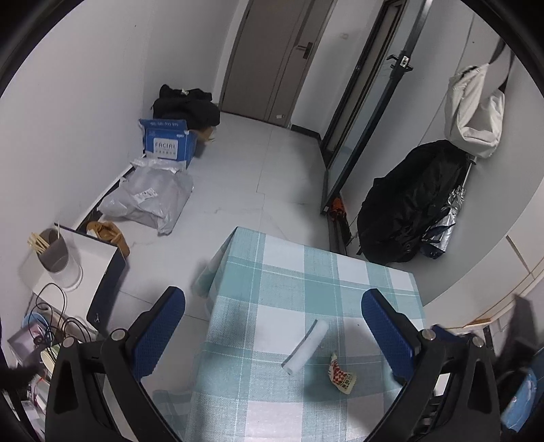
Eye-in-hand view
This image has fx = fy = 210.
(1) How far off is the crumpled red-and-white checked wrapper at (342,374) from the door at (275,58)?
1. 245.3 centimetres 2. 826.5 centimetres 3. 450.3 centimetres
Solution: 1.
(2) Say how much deeper the door at (275,58) sits than the white rolled sheet at (306,347).
1. 55.5 centimetres 2. 137.2 centimetres 3. 87.3 centimetres 4. 215.8 centimetres
Solution: 2.
(3) Order the grey plastic bag at (150,197) and the teal plaid tablecloth at (289,282) by distance to the camera: which is closest?
1. the grey plastic bag 2. the teal plaid tablecloth
Solution: 2.
(4) Can you tell how far the white box at (92,258) is from the camera?
1. 87.8 centimetres 2. 151.1 centimetres 3. 51.0 centimetres
Solution: 3.
(5) How far away does the blue carton at (168,145) sit from the point where this was shot?
1. 21.2 centimetres 2. 100.7 centimetres 3. 46.3 centimetres
Solution: 2.
(6) Report the depth value at the black bag at (411,211).
1. 99.1 centimetres 2. 201.9 centimetres 3. 48.6 centimetres
Solution: 3.
(7) does the spot at (202,405) exceed 13 centimetres in distance from the camera
1. No 2. Yes
Solution: 2.
(8) depth from camera for the crumpled red-and-white checked wrapper at (342,374)
1. 12.1 centimetres 2. 23.5 centimetres
Solution: 2.
